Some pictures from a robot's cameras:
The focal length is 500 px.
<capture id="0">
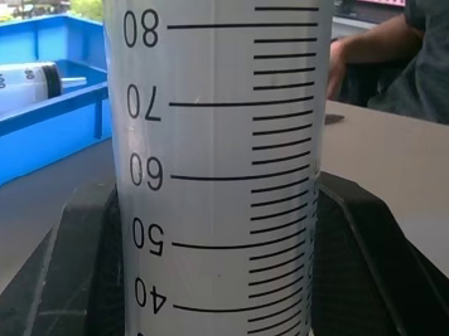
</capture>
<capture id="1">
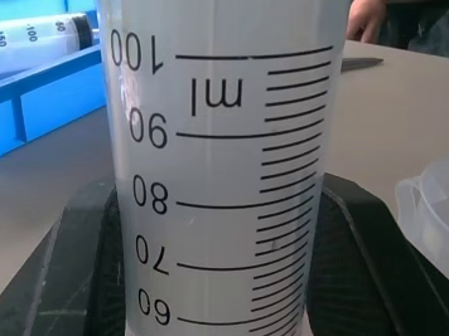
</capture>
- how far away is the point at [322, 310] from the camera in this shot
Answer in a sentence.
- The point at [322, 310] lies at roughly 85mm from the camera.
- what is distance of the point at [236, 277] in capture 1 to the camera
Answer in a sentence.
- Along the camera's viewing axis, the point at [236, 277] in capture 1 is 76mm out.
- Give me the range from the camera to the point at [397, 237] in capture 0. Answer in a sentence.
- Along the camera's viewing axis, the point at [397, 237] in capture 0 is 75mm out.
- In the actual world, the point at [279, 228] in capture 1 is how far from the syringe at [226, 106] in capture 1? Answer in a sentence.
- Going straight from the point at [279, 228] in capture 1 to the syringe at [226, 106] in capture 1 covers 22mm.
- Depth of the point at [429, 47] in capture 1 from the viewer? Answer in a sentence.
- Measured from the camera, the point at [429, 47] in capture 1 is 904mm away.
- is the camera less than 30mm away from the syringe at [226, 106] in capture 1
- No.
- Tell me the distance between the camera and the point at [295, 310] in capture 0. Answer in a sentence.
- The point at [295, 310] in capture 0 has a depth from the camera of 82mm.
